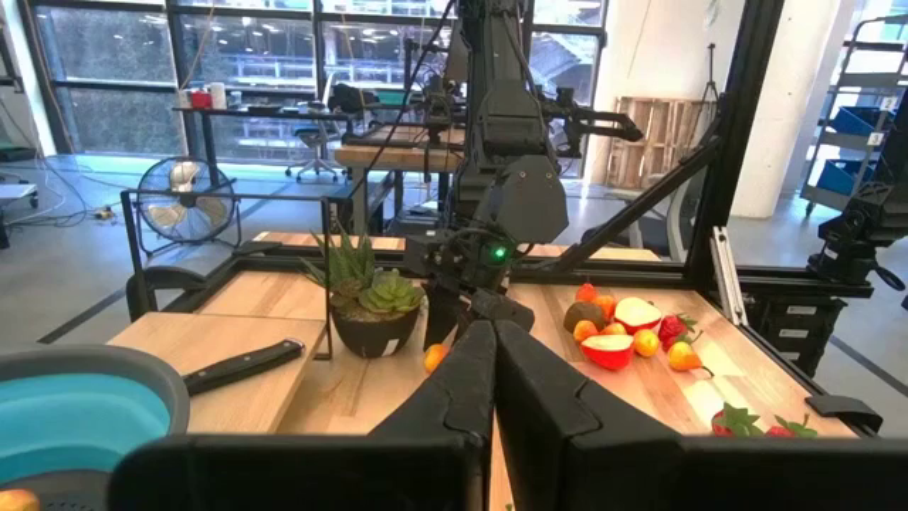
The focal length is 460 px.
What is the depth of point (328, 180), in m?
3.69
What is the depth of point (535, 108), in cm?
47.6
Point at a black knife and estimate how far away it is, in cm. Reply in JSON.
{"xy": [260, 361], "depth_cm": 40.7}
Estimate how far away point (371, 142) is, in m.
2.02
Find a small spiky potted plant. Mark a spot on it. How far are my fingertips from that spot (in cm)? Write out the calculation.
Where the fingertips would meet: pixel (499, 340), depth ≈ 11.0 cm
Small spiky potted plant: pixel (376, 298), depth ≈ 50.3 cm
Forward = object depth - fingertip depth = 50.3 - 11.0 = 39.3 cm
Right of the fingertips ≈ -9.8 cm
Down from the fingertips ≈ 2.3 cm
Distance = sqrt(forward^2 + right^2 + down^2) = sqrt(39.3^2 + (-9.8)^2 + 2.3^2) = 40.6 cm
